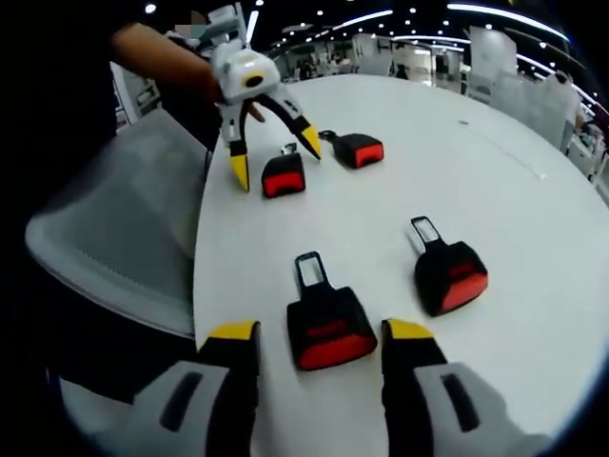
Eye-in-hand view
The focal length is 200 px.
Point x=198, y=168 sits 36.3 cm from the camera.
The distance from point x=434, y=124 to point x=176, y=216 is 53.8 cm.
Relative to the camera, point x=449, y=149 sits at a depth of 26.5 cm.
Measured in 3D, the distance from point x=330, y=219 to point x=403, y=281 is 9.3 cm.
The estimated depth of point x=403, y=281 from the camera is 14.1 cm.
